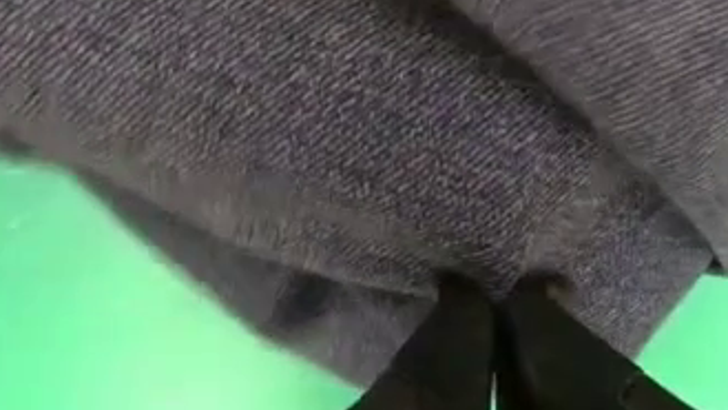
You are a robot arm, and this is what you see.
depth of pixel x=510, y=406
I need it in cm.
Around 8.6 cm
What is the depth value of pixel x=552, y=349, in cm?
Around 7.9 cm
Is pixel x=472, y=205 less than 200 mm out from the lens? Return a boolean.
True
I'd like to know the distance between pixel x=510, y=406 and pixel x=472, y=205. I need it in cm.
Around 3.1 cm
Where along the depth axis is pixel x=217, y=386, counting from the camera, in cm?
Around 15.2 cm
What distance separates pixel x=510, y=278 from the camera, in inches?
Around 4.2 in
